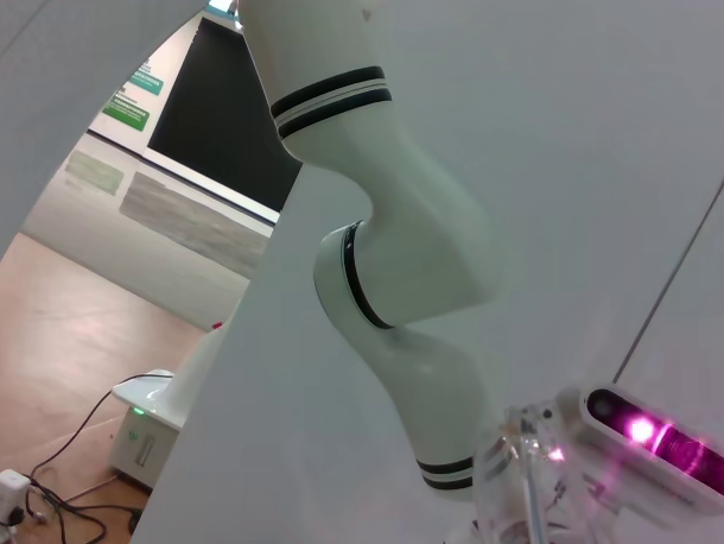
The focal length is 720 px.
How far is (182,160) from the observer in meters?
6.223

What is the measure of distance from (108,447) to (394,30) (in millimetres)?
1850

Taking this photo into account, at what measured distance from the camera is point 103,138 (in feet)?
21.592

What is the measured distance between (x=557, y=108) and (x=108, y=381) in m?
2.262

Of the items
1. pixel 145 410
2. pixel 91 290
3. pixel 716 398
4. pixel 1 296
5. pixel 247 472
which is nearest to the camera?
pixel 716 398

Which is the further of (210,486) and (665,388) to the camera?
(210,486)

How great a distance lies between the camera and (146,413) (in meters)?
2.031

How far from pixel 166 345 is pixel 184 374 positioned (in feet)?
3.766

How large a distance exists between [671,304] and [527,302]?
0.134 metres

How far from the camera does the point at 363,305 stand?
0.436m

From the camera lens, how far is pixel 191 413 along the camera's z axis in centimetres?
82.5

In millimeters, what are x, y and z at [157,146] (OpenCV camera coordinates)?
(-1775, -1087, 6282)

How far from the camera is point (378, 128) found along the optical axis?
39.9 cm

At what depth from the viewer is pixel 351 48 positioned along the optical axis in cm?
40.2

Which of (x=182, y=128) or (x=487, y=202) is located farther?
(x=182, y=128)

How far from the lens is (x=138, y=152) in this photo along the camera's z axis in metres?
6.325

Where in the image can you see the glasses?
[521, 485]

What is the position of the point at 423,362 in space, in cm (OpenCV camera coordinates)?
(3.9, 5.8, 45.6)
